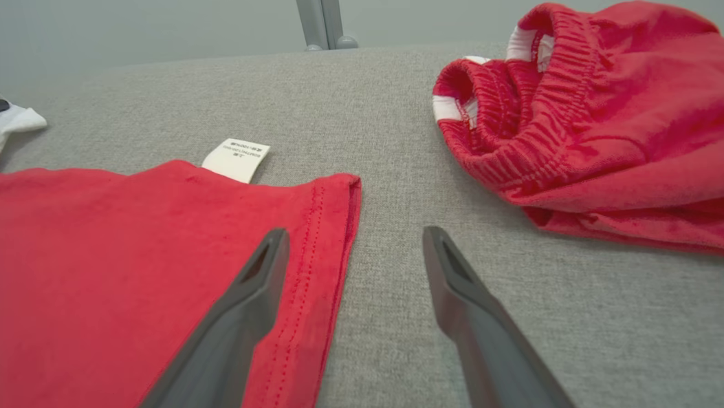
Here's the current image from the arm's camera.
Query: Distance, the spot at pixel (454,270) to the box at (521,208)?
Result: The camera can't see the box from here.
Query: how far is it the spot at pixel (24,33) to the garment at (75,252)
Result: approx 31.7 inches
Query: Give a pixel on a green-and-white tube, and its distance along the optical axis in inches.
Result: I don't see a green-and-white tube.
